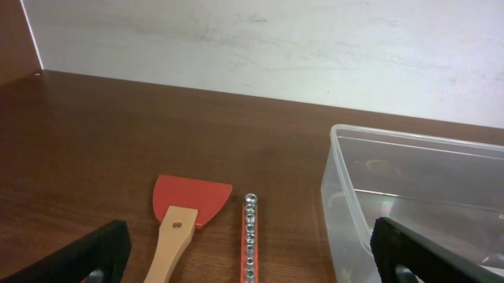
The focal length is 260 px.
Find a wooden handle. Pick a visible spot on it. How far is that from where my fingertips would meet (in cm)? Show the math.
Where the fingertips would meet: at (249, 232), depth ≈ 9.5 cm
Wooden handle: at (177, 224), depth ≈ 27.5 cm
Forward = object depth - fingertip depth = 27.5 - 9.5 = 18.0 cm
Right of the fingertips ≈ -8.0 cm
Down from the fingertips ≈ 5.5 cm
Total distance = √(forward² + right² + down²) = √(18.0² + (-8.0)² + 5.5²) = 20.5 cm
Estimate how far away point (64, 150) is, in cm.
37.8
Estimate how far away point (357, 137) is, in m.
0.325
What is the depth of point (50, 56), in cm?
60.8
